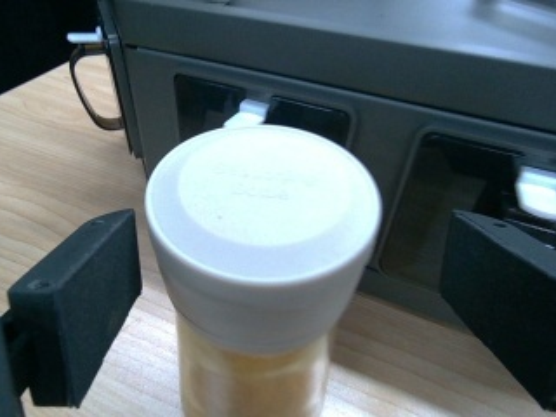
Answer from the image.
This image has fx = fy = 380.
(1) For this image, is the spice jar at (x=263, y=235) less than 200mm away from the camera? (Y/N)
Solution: Y.
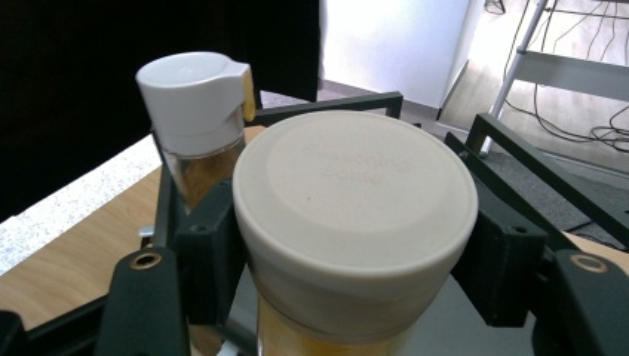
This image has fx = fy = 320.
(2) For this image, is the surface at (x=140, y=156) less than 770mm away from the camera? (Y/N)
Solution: N.
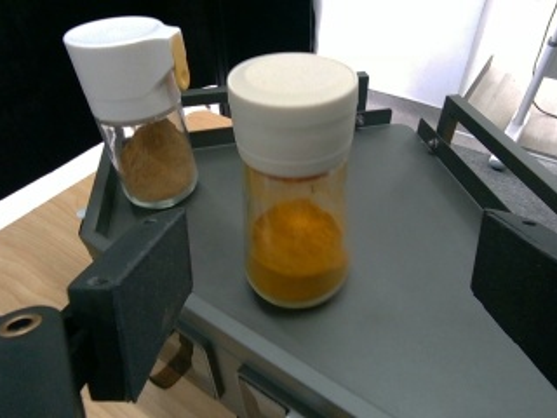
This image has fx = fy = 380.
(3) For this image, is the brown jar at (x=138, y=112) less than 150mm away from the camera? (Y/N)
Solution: N.
